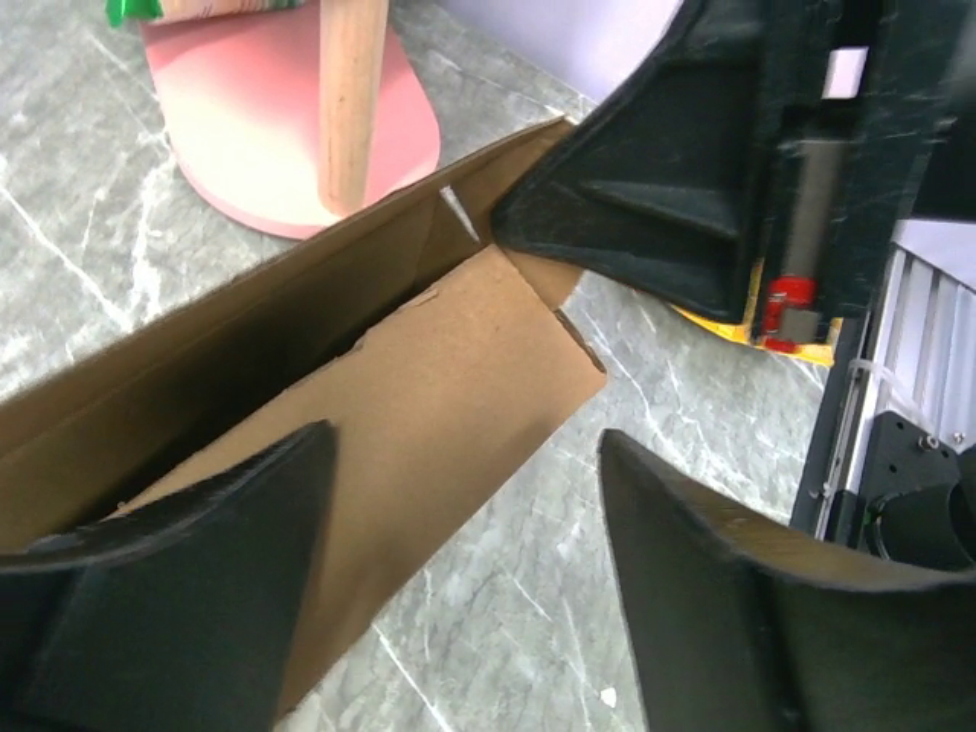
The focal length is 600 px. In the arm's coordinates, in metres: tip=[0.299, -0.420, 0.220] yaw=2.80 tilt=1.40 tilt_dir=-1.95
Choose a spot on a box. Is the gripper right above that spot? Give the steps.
Box: at (394, 328)
Spot straight below the gripper: (453, 456)
Offset right in the picture ≈ -0.020 m
Offset up in the picture ≈ 0.033 m
Picture right, in the arm's axes = (cos(yaw), sin(yaw)) = (cos(2.80), sin(2.80)) = (-0.942, 0.335)
Picture up, in the arm's axes = (-sin(yaw), cos(yaw)) = (-0.335, -0.942)
Move = offset right * picture right + offset up * picture up = -0.020 * (-0.942, 0.335) + 0.033 * (-0.335, -0.942) = (0.008, -0.038) m
New position = tip + move = (0.299, -0.420) + (0.008, -0.038) = (0.307, -0.458) m
Length of the move = sqrt(0.008^2 + (-0.038)^2) = 0.039 m
Lined up (within 0.02 m)? 0.039 >= 0.02, so no
